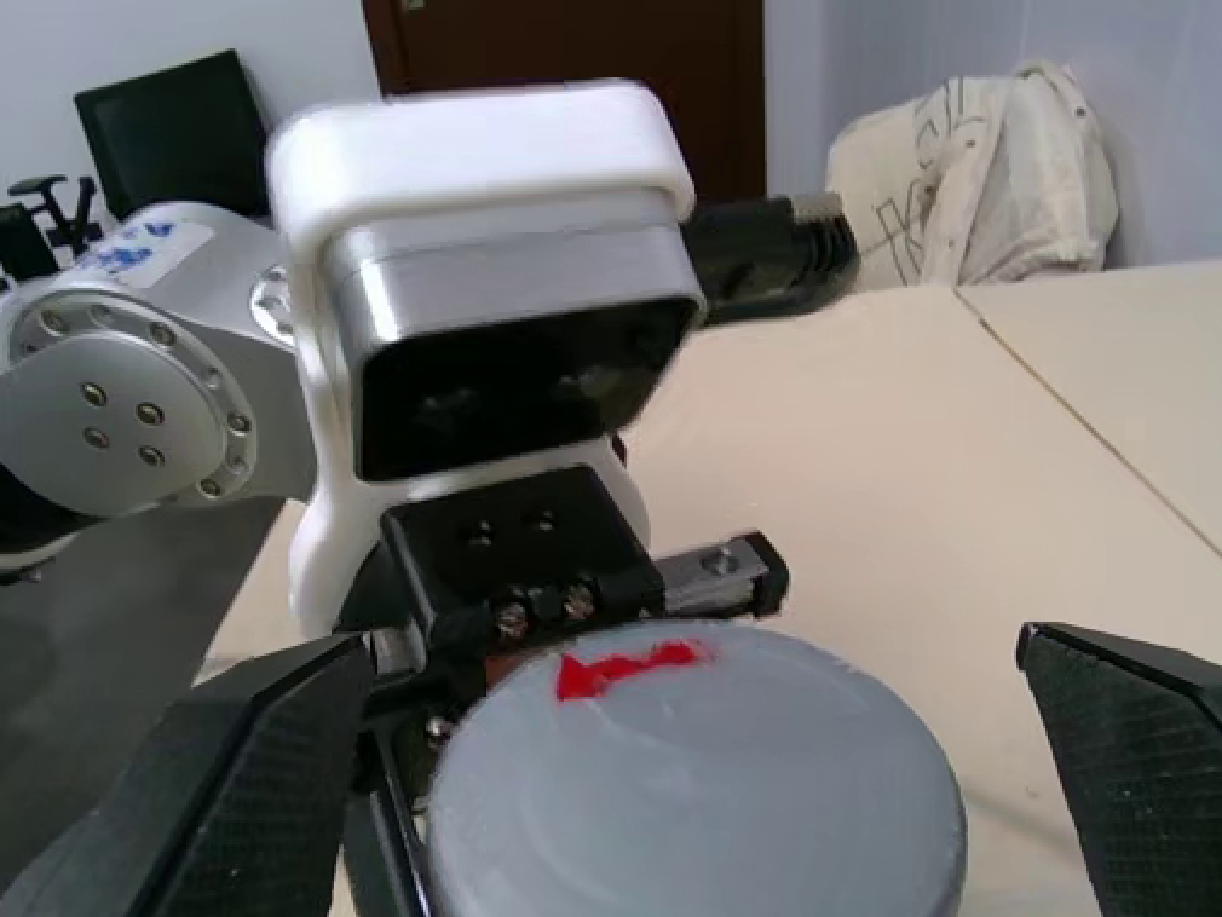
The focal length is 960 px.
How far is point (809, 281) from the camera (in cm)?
14.9
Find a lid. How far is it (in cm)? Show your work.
Pixel: (681, 838)
Endpoints: (431, 856), (964, 856)
Apparent size = 964 - 431 = 533 px
Real size: about 4.0 cm
Depth = focal length * real size / apparent size = 960 * 4.0 / 533 = 7.2 cm
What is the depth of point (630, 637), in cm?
9.2
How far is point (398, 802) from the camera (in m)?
0.126
